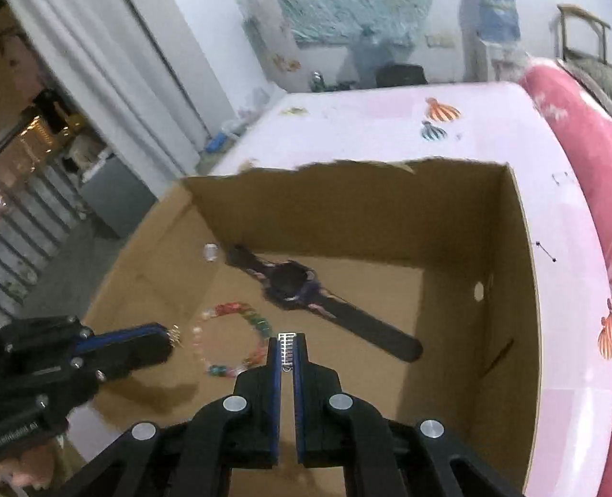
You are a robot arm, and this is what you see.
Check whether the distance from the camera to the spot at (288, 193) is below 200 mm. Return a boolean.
false
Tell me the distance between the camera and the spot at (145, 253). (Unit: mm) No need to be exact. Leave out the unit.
243
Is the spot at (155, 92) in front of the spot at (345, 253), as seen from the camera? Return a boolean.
false
